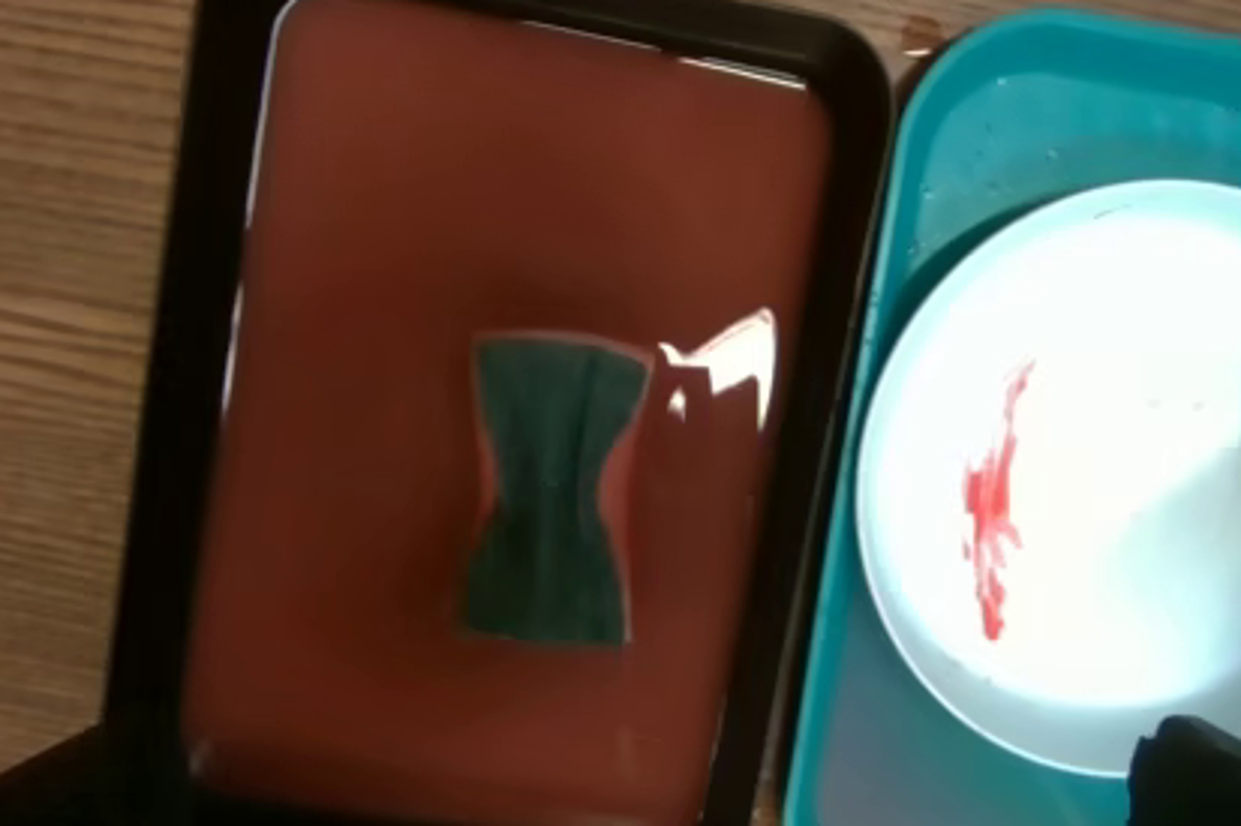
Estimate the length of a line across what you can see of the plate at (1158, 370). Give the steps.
Actual size ≈ 18.9 cm
Edges: (1070, 770), (1216, 187)
Apparent size = √((1216 - 1070)² + (770 - 187)²) = 601 px
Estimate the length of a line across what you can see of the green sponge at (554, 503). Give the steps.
Actual size ≈ 9.0 cm
Edges: (548, 642), (563, 336)
Apparent size = √((563 - 548)² + (642 - 336)²) = 306 px
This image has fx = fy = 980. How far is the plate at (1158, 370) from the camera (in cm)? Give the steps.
Depth = focal length · actual size / apparent size = 980 · 18.9 / 601 = 30.8 cm
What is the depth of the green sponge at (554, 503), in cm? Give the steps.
Depth = focal length · actual size / apparent size = 980 · 9.0 / 306 = 28.8 cm
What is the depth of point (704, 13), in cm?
27.0
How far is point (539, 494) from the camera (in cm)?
28.3
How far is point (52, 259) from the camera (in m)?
0.296
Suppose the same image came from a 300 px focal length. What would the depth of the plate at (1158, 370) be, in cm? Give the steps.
Depth = focal length · actual size / apparent size = 300 · 18.9 / 601 = 9.4 cm
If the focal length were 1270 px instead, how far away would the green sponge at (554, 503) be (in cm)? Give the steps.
Depth = focal length · actual size / apparent size = 1270 · 9.0 / 306 = 37.4 cm
